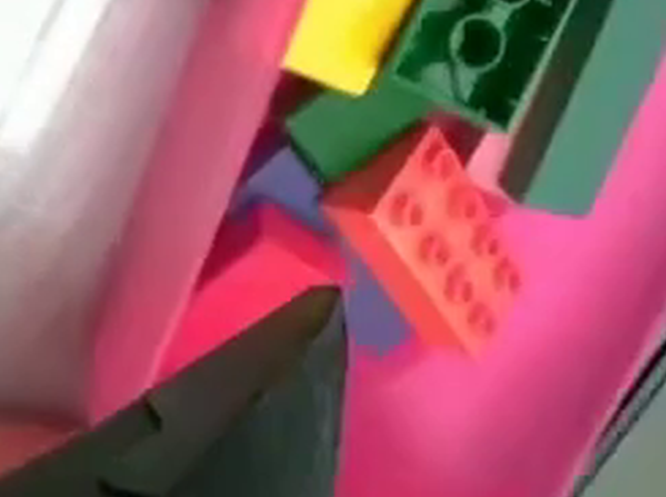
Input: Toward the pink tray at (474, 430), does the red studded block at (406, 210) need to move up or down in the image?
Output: down
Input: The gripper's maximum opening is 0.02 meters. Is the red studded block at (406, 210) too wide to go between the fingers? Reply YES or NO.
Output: YES
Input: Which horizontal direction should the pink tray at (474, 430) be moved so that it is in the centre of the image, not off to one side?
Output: left
